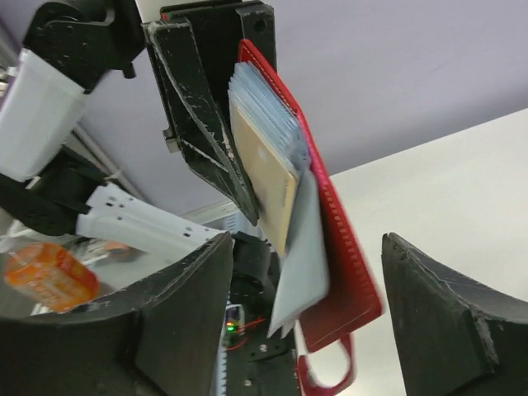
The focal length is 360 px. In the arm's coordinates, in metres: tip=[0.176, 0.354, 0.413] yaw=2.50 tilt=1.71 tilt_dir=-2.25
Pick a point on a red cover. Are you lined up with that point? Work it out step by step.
Red cover: at (349, 308)
Spot straight below the gripper: (312, 251)
Gap right in the picture ≈ 0.010 m
Gap up in the picture ≈ -0.017 m
Picture right, in the arm's axes = (cos(yaw), sin(yaw)) = (cos(2.50), sin(2.50)) = (-0.801, 0.598)
Picture up, in the arm's axes = (-sin(yaw), cos(yaw)) = (-0.598, -0.801)
Move = gap right * picture right + gap up * picture up = 0.010 * (-0.801, 0.598) + (-0.017) * (-0.598, -0.801) = (0.002, 0.020) m
Target = tip + move = (0.176, 0.354) + (0.002, 0.020) = (0.178, 0.374) m
Length of the move = sqrt(0.002^2 + 0.020^2) = 0.02010 m
Lined up (within 0.02 m)? 0.02010 >= 0.02, so no
